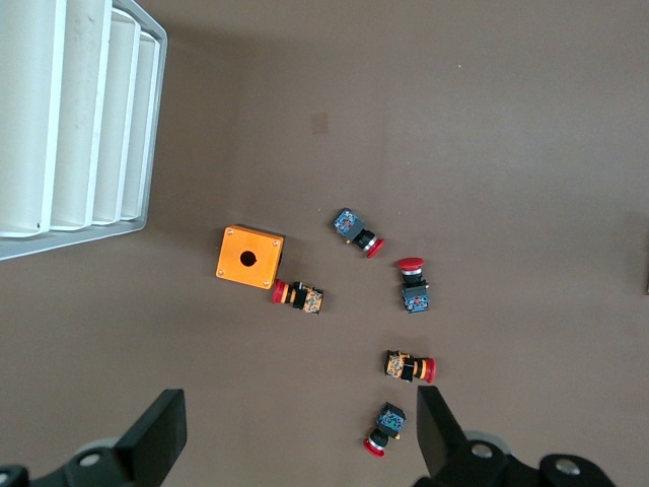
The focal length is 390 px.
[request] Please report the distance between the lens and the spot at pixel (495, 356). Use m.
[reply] about 0.623m
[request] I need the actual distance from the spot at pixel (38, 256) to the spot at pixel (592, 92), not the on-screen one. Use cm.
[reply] about 86.4cm
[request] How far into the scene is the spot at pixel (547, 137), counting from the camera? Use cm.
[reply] about 57.3cm
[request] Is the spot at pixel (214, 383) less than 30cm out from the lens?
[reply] nope
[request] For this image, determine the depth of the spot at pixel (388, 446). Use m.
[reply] about 0.647m
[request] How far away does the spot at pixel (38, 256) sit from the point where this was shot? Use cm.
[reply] about 60.1cm
